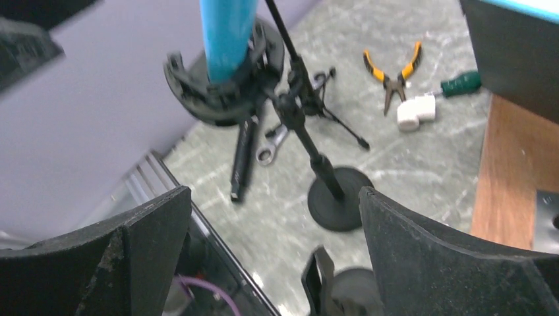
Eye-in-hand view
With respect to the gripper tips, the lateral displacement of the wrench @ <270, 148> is 2.2cm to the left.
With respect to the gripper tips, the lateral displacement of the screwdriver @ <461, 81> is 28.9cm to the right.
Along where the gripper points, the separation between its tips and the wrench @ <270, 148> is 28.6cm.
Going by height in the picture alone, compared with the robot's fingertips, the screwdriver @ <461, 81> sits higher.
